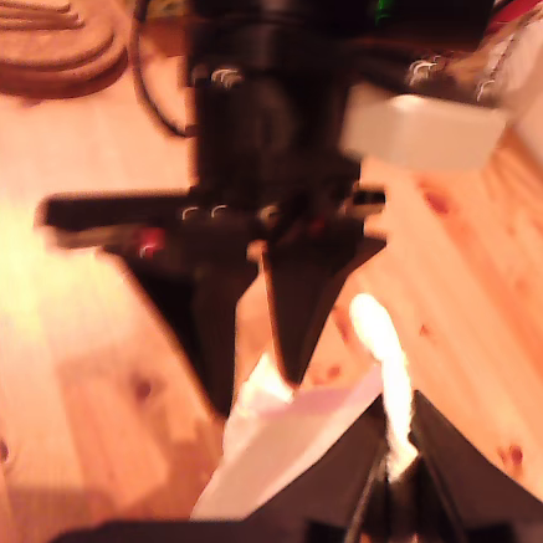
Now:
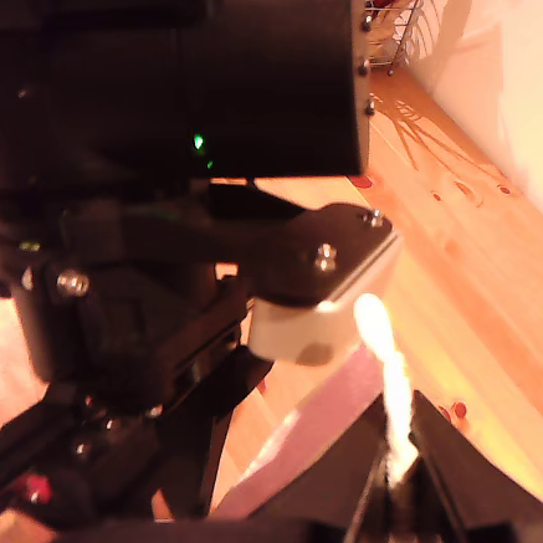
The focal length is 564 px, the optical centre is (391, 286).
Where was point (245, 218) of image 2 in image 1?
moved
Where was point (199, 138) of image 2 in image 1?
moved
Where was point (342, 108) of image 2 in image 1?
moved
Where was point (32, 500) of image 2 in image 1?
moved
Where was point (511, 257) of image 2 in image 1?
out of view
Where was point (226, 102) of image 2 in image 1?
moved
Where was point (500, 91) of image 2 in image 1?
out of view
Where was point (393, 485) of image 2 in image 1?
moved
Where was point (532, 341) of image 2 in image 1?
out of view
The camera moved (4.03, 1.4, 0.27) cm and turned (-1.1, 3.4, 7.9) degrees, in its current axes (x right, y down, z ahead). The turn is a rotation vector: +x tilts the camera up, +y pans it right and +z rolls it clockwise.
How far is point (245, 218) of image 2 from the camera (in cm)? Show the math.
Match in image 1: it moved, so can't triangulate
Estimated depth ~ 17.0 cm
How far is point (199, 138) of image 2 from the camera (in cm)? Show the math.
Match in image 1: it moved, so can't triangulate
Estimated depth ~ 14.3 cm
